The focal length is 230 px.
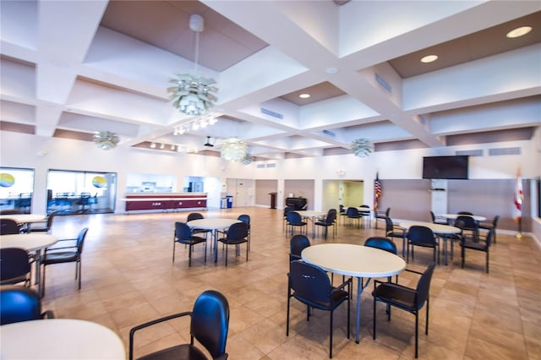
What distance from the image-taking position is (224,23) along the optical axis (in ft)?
11.4

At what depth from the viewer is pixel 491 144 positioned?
28.3 ft

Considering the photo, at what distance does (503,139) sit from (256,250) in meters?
9.77

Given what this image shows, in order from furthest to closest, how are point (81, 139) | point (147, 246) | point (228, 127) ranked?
1. point (81, 139)
2. point (228, 127)
3. point (147, 246)

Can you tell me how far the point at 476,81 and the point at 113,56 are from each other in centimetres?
668

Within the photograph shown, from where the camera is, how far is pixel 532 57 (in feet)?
13.1

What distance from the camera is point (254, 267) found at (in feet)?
15.3

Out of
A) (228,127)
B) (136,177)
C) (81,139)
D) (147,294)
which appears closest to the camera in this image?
(147,294)

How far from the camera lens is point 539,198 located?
7.53 metres

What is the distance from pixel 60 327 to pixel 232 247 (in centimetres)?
505

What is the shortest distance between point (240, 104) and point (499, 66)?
16.5ft

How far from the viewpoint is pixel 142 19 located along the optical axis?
348 cm

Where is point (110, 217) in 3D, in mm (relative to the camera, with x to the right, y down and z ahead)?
(-7411, 1740, 10672)

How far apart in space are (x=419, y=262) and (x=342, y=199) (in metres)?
10.9

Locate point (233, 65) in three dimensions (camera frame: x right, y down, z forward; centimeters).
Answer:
(-76, -237, 478)

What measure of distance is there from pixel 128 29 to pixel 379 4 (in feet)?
12.4

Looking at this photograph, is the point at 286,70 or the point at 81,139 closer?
the point at 286,70

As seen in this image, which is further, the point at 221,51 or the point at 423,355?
the point at 221,51

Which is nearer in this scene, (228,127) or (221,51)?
(221,51)

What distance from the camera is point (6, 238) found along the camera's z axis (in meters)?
3.31

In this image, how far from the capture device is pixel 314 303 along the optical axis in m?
2.35

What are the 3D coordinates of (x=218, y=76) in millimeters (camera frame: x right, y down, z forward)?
(-1143, -2276, 5070)

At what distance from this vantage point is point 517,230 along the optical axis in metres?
8.25
